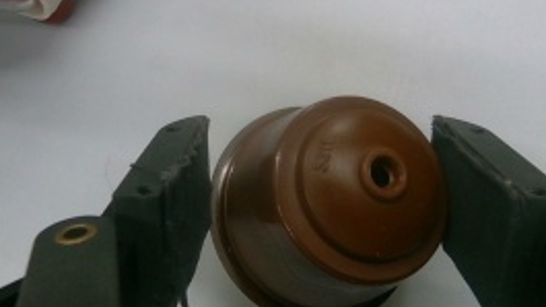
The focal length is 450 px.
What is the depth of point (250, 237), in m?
0.087
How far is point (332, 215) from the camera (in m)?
0.076
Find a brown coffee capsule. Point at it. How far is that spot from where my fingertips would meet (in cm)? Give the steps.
Where the fingertips would meet: at (312, 143), depth ≈ 11.2 cm
Brown coffee capsule: at (326, 196), depth ≈ 7.7 cm
Ahead = object depth − fingertip depth = 7.7 − 11.2 = -3.5 cm
Right of the fingertips ≈ 0.0 cm
Down from the fingertips ≈ 0.7 cm
Straight-line distance = √(ahead² + right² + down²) = √((-3.5)² + 0.0² + 0.7²) = 3.6 cm
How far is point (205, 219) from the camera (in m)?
0.092
